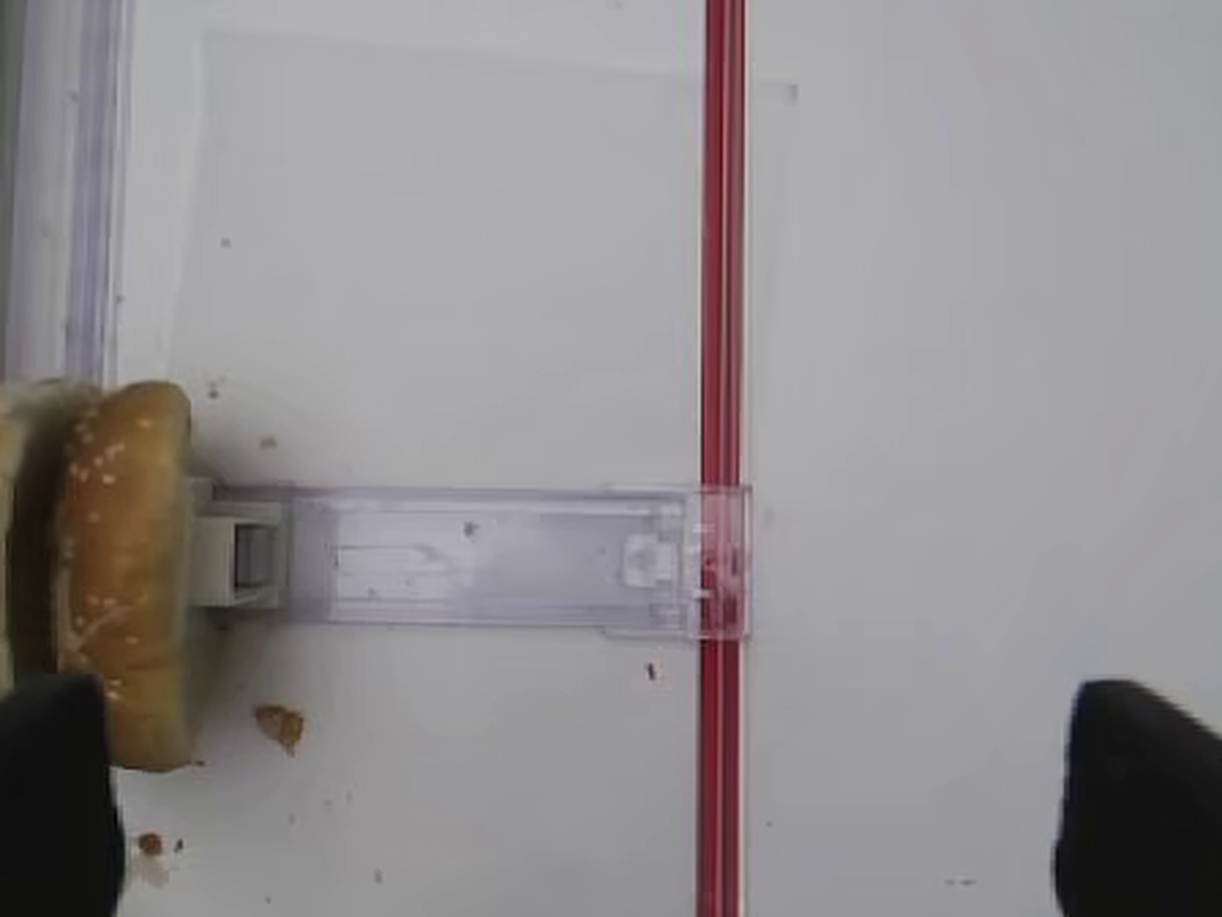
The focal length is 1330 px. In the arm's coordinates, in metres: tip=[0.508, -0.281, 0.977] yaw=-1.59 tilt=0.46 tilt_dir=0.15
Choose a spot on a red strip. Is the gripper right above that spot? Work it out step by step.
Red strip: pixel (726, 885)
Where the gripper would land: (650, 612)
Offset right in the picture ~ 0.019 m
Offset up in the picture ~ -0.066 m
Picture right, in the arm's axes = (cos(yaw), sin(yaw)) = (cos(-1.59), sin(-1.59)) = (-0.019, -1.000)
Picture up, in the arm's axes = (-sin(yaw), cos(yaw)) = (1.000, -0.019)
Move = offset right * picture right + offset up * picture up = 0.019 * (-0.019, -1.000) + (-0.066) * (1.000, -0.019) = (-0.066, -0.018) m
New position = tip + move = (0.508, -0.281) + (-0.066, -0.018) = (0.442, -0.299) m
Distance to move = sqrt((-0.066)**2 + (-0.018)**2) = 0.068 m
Lined up (within 0.02 m)? 0.068 >= 0.02, so no
